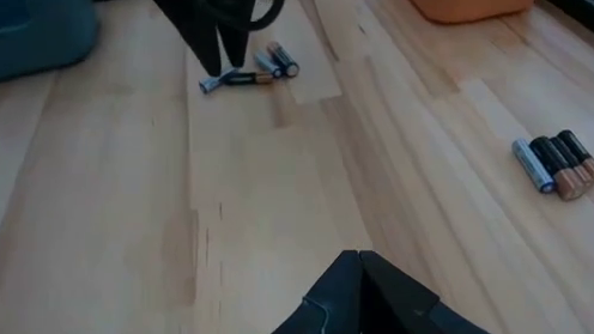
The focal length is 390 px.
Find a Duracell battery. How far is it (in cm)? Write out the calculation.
Position in the image: (569, 186)
Opposite edges: (536, 137), (576, 197)
Apparent size = √((576 - 536)² + (197 - 137)²) = 72 px
Physical size ≈ 4.9 cm
Depth = focal length × physical size / apparent size = 390 × 4.9 / 72 = 26.5 cm
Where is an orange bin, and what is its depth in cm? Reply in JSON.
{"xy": [452, 2], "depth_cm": 37.2}
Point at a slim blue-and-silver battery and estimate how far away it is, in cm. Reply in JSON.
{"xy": [543, 180], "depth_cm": 24.9}
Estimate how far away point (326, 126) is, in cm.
31.2
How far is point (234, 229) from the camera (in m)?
0.256
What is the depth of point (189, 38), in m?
0.285
